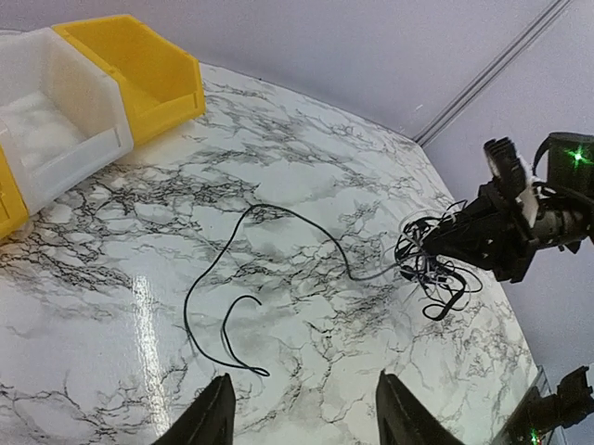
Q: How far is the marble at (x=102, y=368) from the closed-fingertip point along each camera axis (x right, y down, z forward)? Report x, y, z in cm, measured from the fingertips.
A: [-14.2, 4.5, 8.2]
